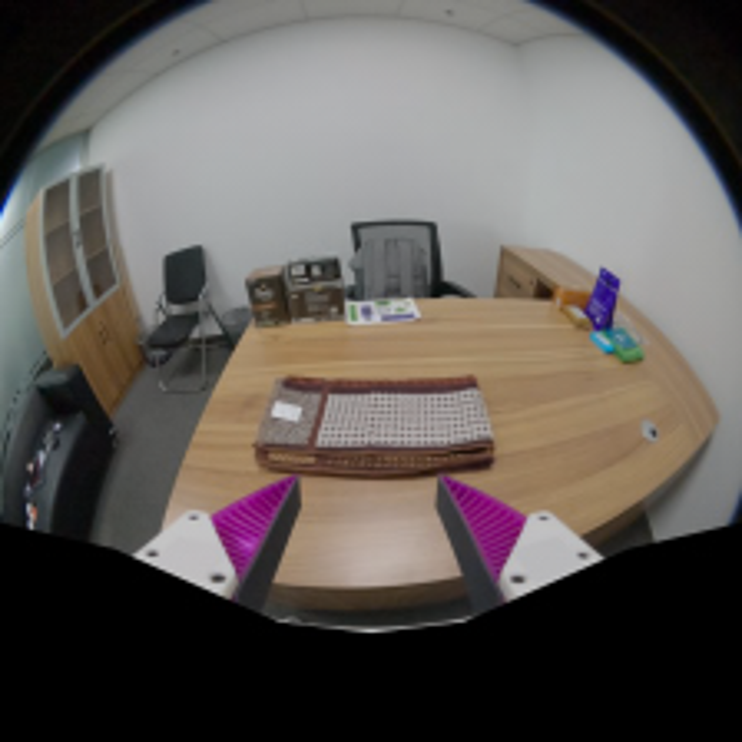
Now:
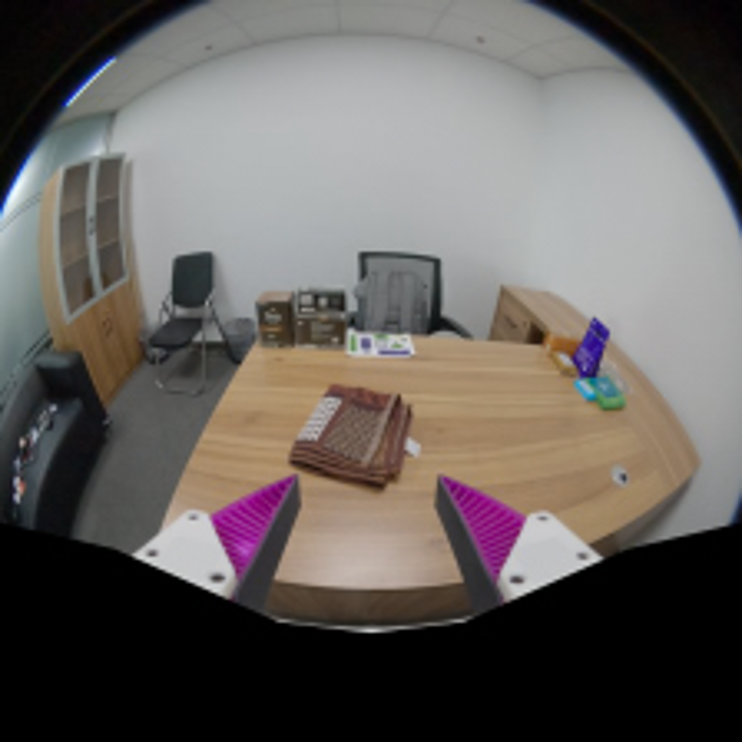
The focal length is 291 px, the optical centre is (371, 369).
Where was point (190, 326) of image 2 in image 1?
[186, 322]
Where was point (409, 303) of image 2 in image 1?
[408, 269]
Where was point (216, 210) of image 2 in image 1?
[201, 203]
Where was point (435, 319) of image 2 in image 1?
[437, 283]
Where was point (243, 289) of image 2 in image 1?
[237, 278]
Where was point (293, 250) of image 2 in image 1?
[283, 231]
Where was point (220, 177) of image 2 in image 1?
[200, 170]
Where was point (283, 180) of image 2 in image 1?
[265, 164]
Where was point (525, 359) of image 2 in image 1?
[536, 314]
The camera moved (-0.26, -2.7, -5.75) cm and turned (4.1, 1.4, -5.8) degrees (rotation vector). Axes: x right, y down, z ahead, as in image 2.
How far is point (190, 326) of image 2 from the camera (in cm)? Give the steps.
Same point in image 1: (186, 322)
Lens distortion: too large to triangulate
Estimated depth ≈ 165.0 cm
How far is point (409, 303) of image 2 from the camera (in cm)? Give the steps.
Same point in image 1: (408, 269)
Lens distortion: small
With the camera's turn undone = (408, 269) rotated by (-4.1, -1.4, 5.8) degrees = (409, 296)
Disparity in y = 296 - 303 = -7 px, too small to triangulate
Estimated depth ≈ 125.2 cm
